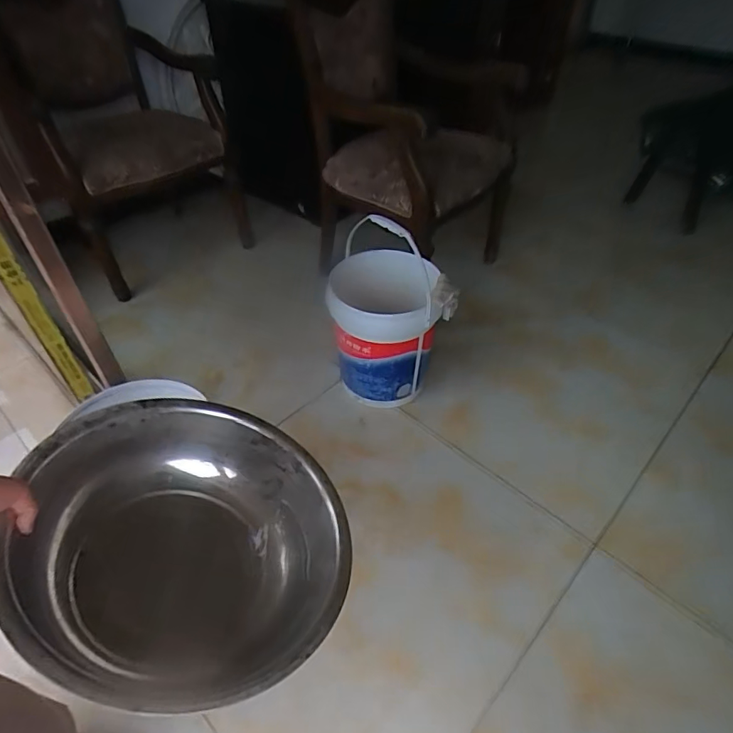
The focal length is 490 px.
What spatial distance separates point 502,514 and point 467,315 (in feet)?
2.616

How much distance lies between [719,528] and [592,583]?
326 millimetres

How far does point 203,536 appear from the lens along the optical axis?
2.313ft

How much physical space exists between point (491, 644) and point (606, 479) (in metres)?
0.491

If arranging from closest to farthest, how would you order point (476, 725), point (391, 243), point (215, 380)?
point (476, 725), point (391, 243), point (215, 380)

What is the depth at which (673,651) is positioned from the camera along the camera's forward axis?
949 mm

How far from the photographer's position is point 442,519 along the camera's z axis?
45.08 inches

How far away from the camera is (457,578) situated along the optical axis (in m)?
1.065

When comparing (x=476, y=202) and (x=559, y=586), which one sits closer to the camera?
(x=559, y=586)

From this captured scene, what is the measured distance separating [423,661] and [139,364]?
1232 mm

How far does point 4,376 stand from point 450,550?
194.9 centimetres

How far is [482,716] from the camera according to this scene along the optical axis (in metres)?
0.881

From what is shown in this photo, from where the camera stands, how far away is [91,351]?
3.334 feet

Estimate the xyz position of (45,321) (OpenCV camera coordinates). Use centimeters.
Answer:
(-68.8, -9.6, 104.8)

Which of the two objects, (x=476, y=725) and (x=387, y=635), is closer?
(x=476, y=725)

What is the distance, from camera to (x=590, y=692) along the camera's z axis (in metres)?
0.908

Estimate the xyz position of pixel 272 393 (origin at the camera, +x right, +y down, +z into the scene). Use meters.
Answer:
(-0.282, 0.080, 1.470)

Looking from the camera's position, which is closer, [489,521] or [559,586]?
[559,586]

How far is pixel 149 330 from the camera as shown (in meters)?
1.711

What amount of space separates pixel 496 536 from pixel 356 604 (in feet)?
1.140

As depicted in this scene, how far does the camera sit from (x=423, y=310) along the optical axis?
3.965ft

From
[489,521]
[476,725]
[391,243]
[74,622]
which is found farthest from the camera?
[391,243]

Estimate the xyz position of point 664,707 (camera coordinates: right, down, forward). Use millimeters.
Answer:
(542, 621, 891)
